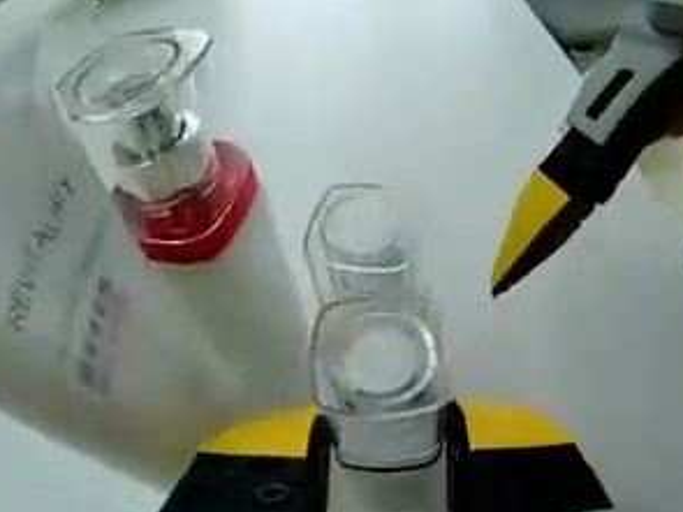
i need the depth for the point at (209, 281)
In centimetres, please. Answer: 12.8 cm
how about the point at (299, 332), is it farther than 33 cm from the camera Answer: Nope
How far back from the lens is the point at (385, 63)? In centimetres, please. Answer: 41.2 cm
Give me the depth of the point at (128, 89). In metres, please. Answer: 0.098 m
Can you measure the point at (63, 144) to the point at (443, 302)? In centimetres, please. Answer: 20.2 cm
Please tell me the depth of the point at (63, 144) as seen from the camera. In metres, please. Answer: 0.080 m
